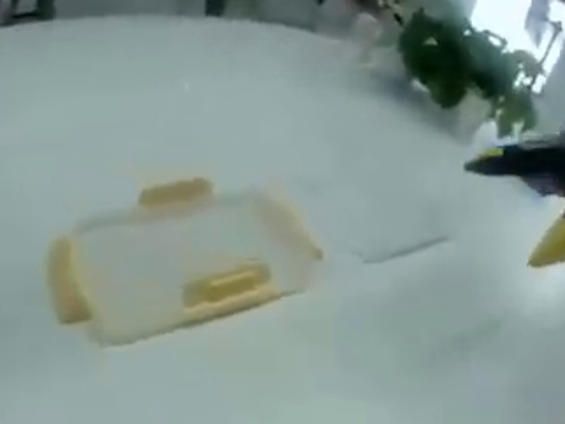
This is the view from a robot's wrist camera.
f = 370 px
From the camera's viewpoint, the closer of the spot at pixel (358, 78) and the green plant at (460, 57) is the green plant at (460, 57).
